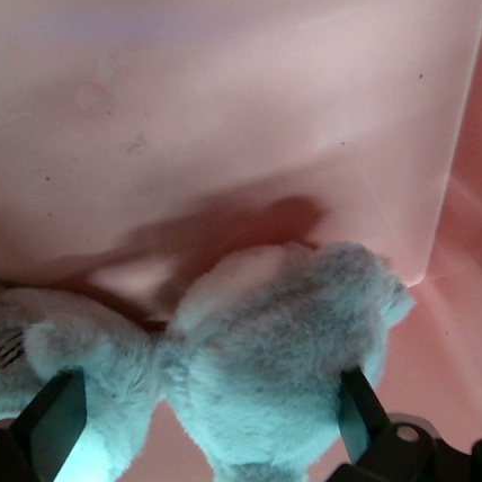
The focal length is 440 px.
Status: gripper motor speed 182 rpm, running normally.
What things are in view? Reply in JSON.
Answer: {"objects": ["fluffy plush toy", "pale pinkish panel", "pink surface", "dark gripper jaws"]}
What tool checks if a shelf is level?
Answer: A spirit level
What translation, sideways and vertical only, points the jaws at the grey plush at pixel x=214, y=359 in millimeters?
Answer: Centering the claw on the grey plush at pixel x=214, y=359 means moving it 3mm to the right and 18mm up.
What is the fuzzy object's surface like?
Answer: It is covered in soft, fluffy, short fur-like pile.
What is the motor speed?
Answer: The gripper motor speed is 182 rpm.
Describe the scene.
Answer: A fluffy grey-blue plush toy lies between the two dark jaws of a gripper. Behind it is a smooth, pale pinkish panel with a few small dark specks, and a pink surface shows at the right and below.
